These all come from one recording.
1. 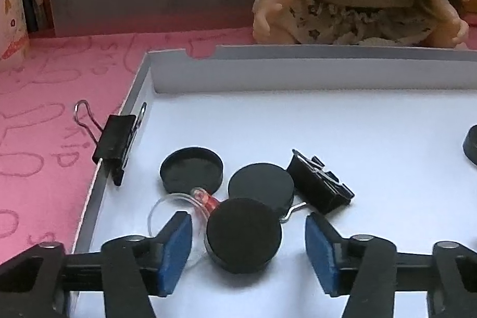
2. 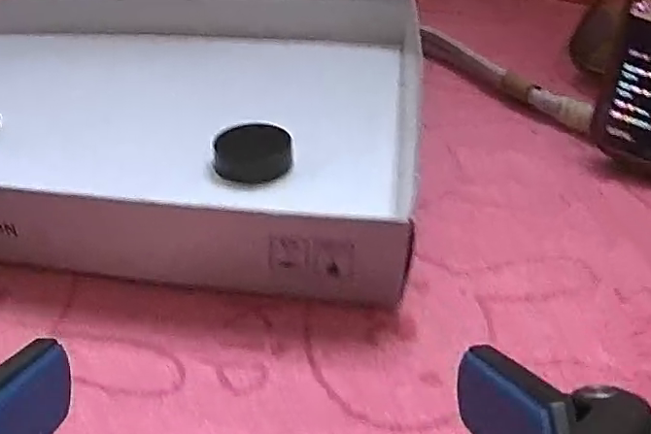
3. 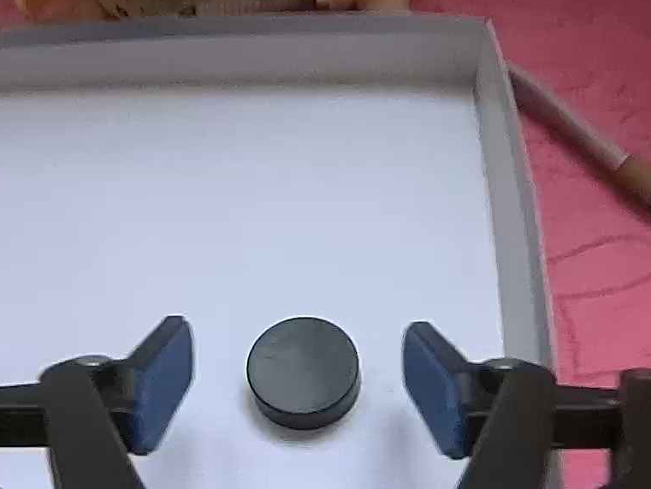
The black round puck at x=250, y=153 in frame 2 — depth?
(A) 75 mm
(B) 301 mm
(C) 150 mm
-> B
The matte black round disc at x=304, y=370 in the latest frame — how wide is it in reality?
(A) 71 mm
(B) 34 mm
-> B
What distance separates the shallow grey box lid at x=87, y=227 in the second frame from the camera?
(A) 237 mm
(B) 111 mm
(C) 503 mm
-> A
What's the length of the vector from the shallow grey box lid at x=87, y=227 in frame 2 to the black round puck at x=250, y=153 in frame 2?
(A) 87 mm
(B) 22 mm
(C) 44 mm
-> A
